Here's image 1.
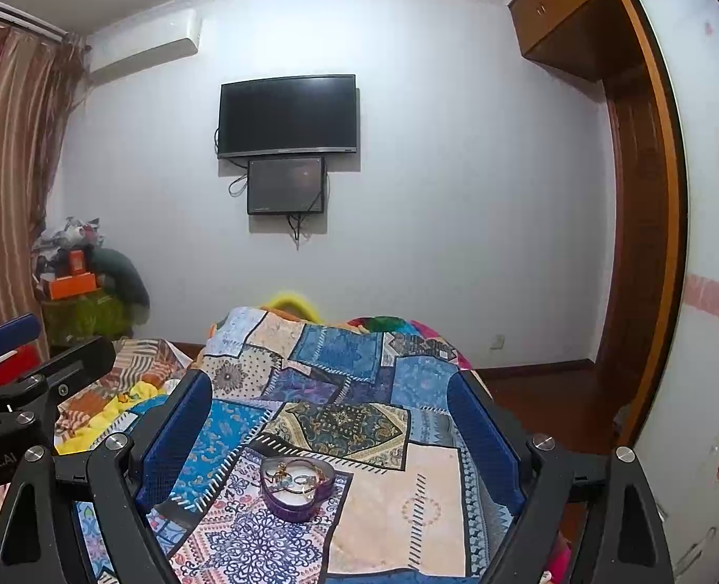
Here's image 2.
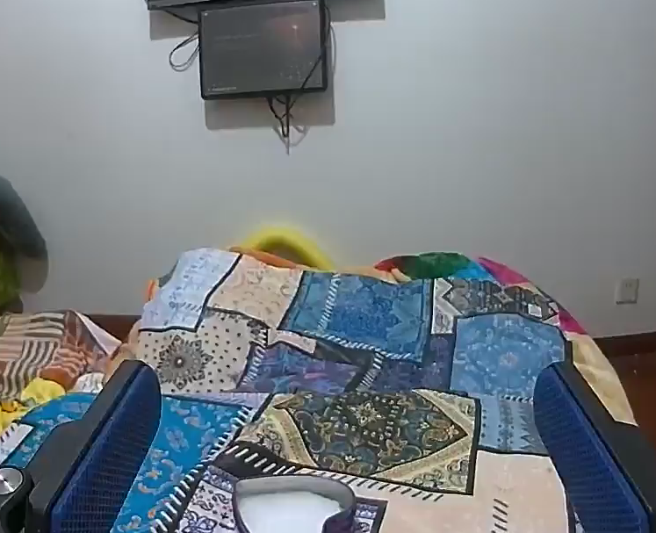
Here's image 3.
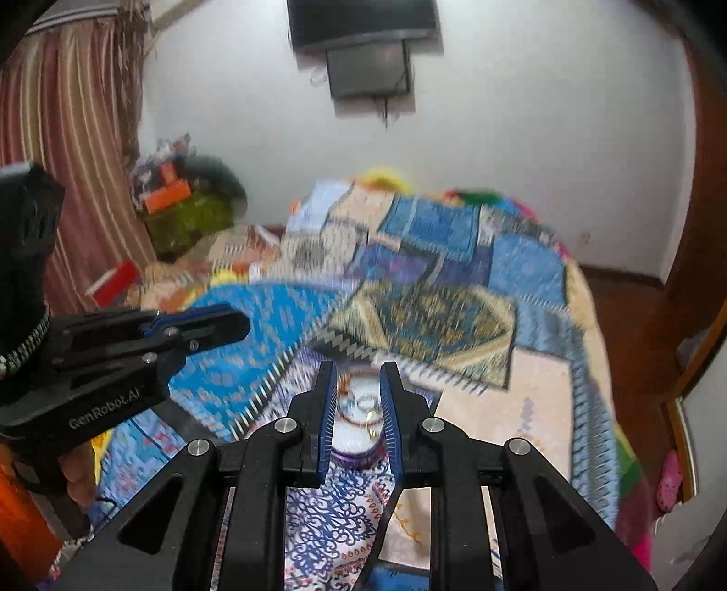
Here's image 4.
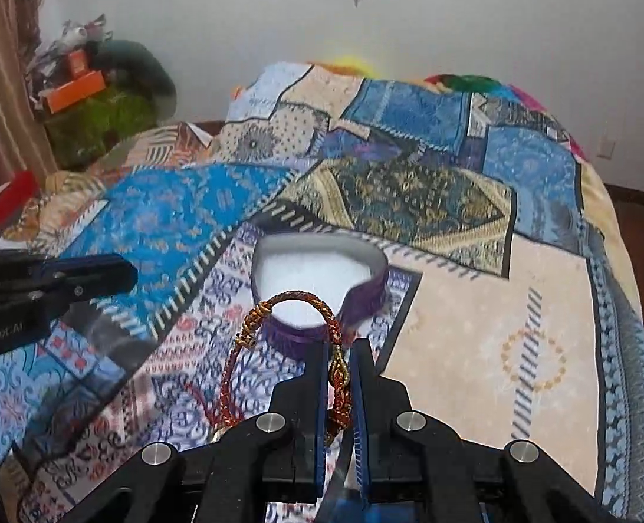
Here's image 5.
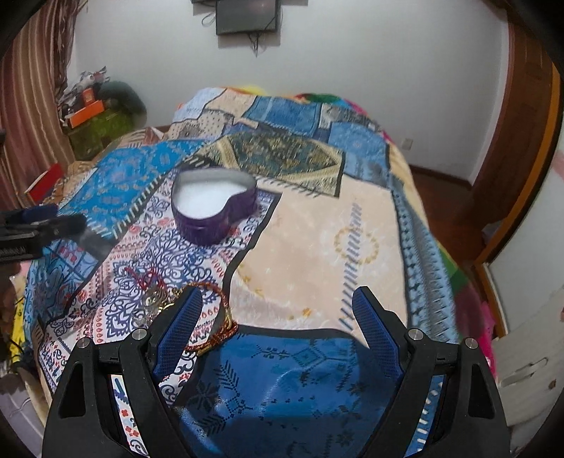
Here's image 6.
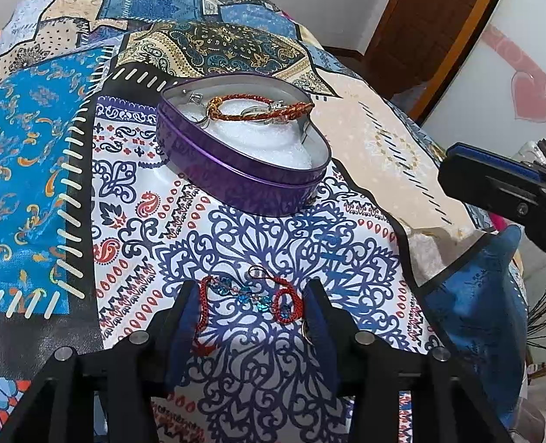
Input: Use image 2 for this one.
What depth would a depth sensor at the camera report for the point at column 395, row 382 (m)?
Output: 0.78 metres.
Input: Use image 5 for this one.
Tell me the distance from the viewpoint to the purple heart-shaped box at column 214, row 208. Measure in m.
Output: 0.21 metres.
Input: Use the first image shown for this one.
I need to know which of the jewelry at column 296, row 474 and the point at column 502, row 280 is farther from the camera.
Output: The point at column 502, row 280.
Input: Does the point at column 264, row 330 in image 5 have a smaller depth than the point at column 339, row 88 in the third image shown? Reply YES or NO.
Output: YES.
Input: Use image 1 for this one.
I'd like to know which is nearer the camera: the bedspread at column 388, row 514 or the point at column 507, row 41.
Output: The bedspread at column 388, row 514.
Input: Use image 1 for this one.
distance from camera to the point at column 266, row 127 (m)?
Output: 1.43 metres.
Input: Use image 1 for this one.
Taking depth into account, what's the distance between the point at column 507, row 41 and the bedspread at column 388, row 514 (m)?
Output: 2.31 metres.
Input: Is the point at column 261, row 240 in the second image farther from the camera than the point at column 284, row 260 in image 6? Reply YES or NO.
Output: YES.
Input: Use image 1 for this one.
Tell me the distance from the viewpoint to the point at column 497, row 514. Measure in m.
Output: 0.35 metres.
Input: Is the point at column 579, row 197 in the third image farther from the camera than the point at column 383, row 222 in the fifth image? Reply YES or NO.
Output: YES.
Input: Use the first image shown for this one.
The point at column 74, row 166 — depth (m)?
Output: 1.45 metres.
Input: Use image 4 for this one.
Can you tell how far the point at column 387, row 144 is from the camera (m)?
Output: 0.63 metres.
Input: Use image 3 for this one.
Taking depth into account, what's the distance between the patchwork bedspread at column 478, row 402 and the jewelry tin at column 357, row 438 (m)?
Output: 0.14 metres.
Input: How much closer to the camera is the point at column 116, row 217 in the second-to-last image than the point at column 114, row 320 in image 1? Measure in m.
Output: 1.21 metres.
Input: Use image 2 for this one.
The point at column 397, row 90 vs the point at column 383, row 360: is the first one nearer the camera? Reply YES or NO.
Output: NO.
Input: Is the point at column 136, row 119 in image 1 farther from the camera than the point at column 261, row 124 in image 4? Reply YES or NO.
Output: YES.
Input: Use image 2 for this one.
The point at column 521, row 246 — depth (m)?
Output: 1.71 metres.
